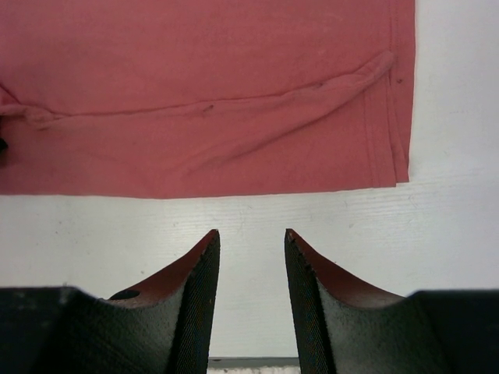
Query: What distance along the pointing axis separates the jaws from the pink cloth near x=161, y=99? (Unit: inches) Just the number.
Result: 7.8
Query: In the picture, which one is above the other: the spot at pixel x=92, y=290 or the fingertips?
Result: the fingertips
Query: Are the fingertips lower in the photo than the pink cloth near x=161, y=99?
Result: yes
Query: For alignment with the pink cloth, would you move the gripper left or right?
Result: left
